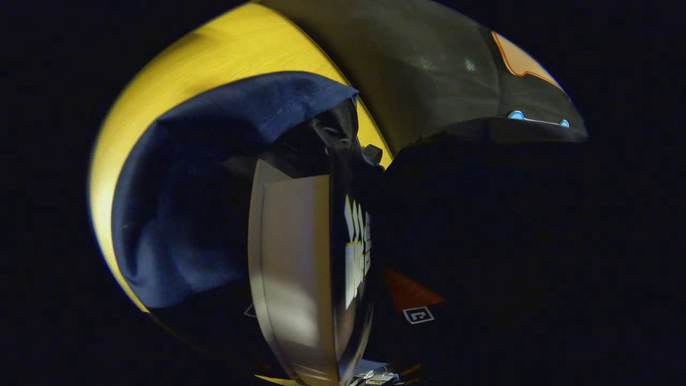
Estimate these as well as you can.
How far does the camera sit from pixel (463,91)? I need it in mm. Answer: approx. 214mm
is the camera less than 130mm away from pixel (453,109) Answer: no
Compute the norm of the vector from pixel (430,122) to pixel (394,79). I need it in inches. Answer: approx. 5.7in
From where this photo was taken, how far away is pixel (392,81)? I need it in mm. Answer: approx. 258mm
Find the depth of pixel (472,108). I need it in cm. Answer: approx. 24.3cm
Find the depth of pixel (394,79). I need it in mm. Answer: approx. 250mm
